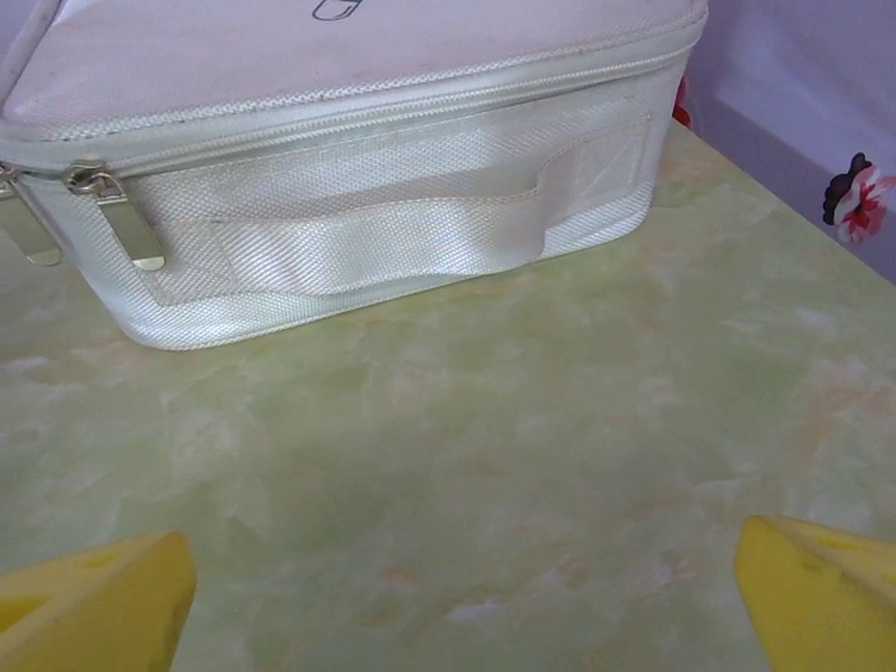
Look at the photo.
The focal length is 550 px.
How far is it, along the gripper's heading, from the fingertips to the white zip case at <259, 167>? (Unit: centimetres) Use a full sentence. The remaining forward travel before the fingers are even with the white zip case at <259, 167> is 10.6 centimetres.
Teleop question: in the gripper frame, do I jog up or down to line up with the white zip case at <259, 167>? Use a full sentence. To aim directly at the white zip case at <259, 167>, the end effector must shift, in its own frame, up.
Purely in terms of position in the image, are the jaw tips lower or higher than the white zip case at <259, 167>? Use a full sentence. In the image, the jaw tips appear lower than the white zip case at <259, 167>.
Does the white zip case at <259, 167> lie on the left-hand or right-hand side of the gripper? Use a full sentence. For alignment with the white zip case at <259, 167>, the direction of travel is left.
